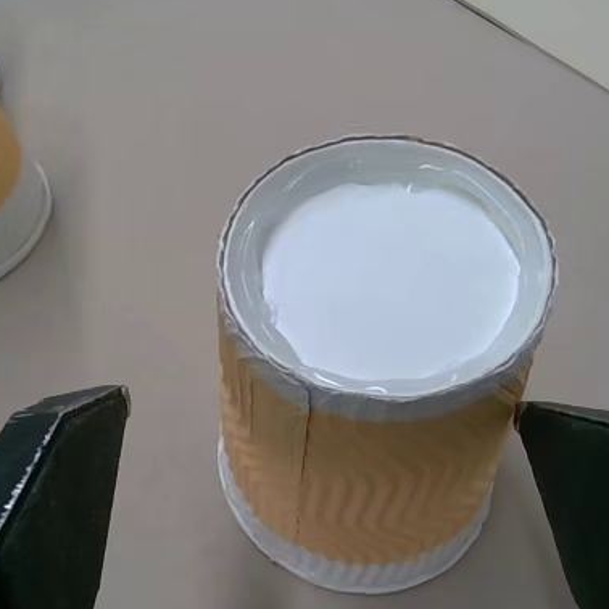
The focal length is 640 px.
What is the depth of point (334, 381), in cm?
9.5
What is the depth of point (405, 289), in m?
0.105
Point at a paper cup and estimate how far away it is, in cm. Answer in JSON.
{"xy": [358, 476], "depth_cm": 11.1}
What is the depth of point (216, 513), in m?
0.157
